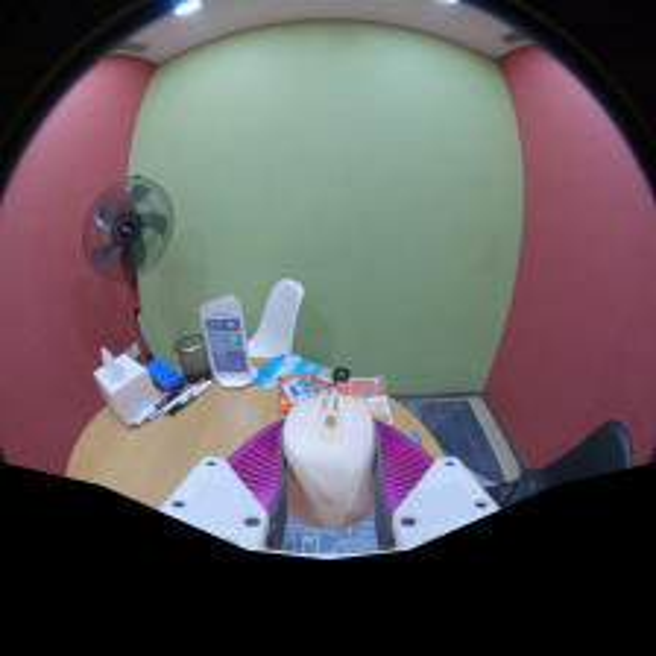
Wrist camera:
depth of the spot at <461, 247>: 1191 millimeters
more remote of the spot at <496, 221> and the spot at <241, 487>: the spot at <496, 221>
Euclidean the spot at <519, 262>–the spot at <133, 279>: 2061 millimeters
